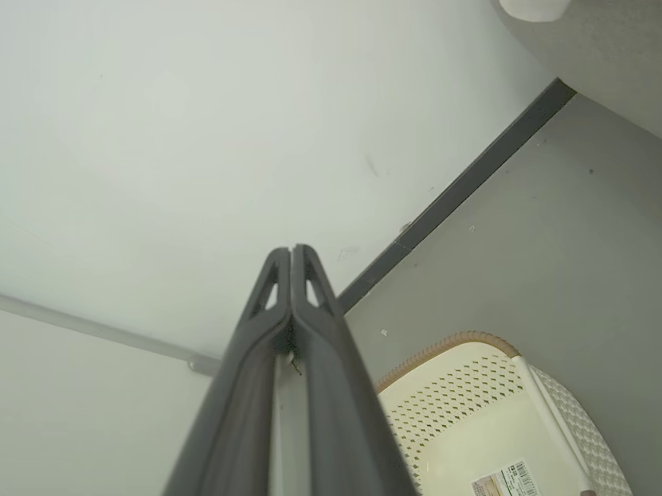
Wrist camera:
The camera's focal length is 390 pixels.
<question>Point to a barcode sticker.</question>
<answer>[507, 494]</answer>
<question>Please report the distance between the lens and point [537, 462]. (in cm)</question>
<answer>roughly 46.8 centimeters</answer>
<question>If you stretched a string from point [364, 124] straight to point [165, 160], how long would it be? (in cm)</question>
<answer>roughly 30.0 centimeters</answer>
